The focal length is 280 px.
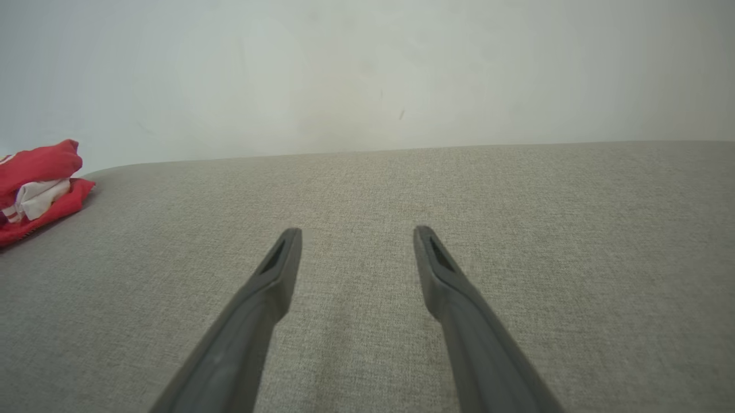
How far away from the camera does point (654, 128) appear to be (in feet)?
1.275

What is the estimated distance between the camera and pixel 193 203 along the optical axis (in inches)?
11.20

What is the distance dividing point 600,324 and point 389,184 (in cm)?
18.1

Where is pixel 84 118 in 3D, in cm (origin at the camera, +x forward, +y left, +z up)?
(61.4, 65.5, 25.1)

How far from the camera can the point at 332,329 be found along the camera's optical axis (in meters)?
0.150

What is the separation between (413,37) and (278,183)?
0.295 m

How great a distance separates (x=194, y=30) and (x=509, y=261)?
59.0 cm

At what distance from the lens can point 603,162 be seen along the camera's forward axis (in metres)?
0.257

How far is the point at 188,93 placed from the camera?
0.526 metres

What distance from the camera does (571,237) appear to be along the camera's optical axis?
0.177 metres

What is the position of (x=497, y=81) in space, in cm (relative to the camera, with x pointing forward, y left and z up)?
(40.6, -18.4, 21.3)

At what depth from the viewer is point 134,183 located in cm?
36.6

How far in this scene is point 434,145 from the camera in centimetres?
48.1

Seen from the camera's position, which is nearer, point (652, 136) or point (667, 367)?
point (667, 367)

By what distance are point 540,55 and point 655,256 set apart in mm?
340

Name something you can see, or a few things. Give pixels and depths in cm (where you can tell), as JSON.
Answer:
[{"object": "garment", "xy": [35, 183]}, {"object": "pale wall", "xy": [368, 69], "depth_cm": 43.7}]

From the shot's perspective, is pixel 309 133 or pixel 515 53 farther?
pixel 309 133

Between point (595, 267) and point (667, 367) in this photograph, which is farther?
point (595, 267)
